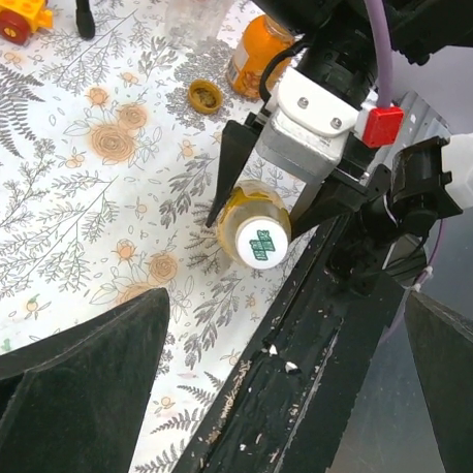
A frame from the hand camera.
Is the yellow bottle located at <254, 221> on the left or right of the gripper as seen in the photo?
Should be left.

